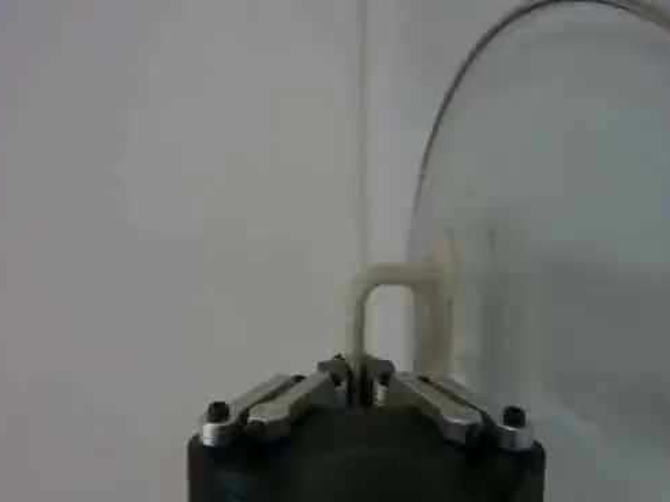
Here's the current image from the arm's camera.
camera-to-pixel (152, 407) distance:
0.495 meters
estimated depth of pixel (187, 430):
0.507 meters
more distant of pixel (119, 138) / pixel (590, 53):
pixel (119, 138)
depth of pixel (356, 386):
0.178 meters
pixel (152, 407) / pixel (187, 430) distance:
0.048 meters
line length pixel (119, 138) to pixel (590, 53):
0.418 meters
